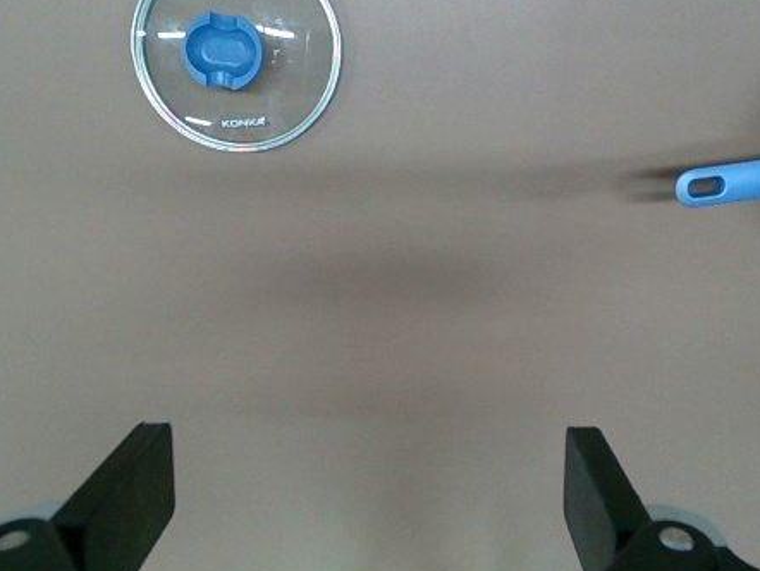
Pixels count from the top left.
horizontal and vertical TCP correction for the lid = Left 5.1 inches and up 5.9 inches
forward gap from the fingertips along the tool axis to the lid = 14.3 inches
